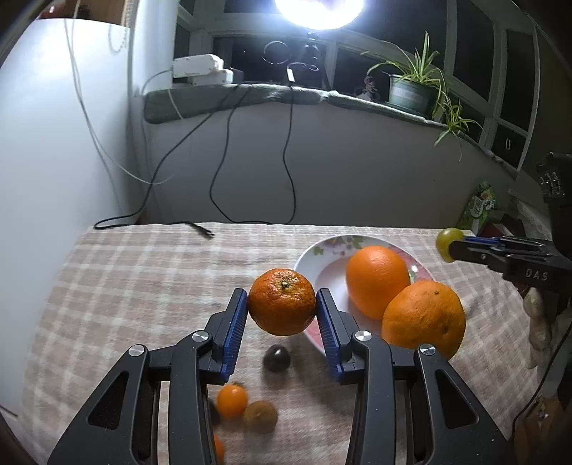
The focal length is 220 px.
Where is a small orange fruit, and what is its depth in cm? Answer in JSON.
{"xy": [281, 296], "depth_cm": 11.0}
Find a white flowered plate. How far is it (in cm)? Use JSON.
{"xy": [322, 262], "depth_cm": 24.1}
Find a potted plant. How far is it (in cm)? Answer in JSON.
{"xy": [415, 89], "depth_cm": 44.6}
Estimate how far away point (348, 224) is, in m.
0.68
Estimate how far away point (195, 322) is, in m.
0.19
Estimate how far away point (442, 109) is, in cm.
39.5
